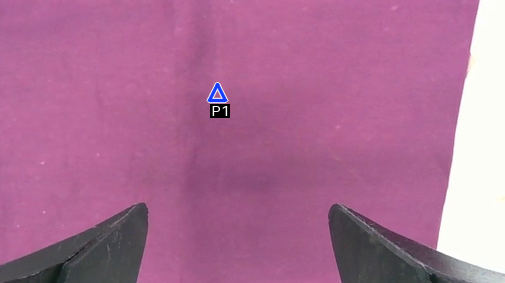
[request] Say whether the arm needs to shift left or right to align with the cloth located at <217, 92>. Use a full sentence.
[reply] With respect to the fingers, the cloth located at <217, 92> is located on the left.
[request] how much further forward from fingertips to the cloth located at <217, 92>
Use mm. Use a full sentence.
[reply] Along the tool axis, the cloth located at <217, 92> sits beyond the tool tip by 96 millimeters.
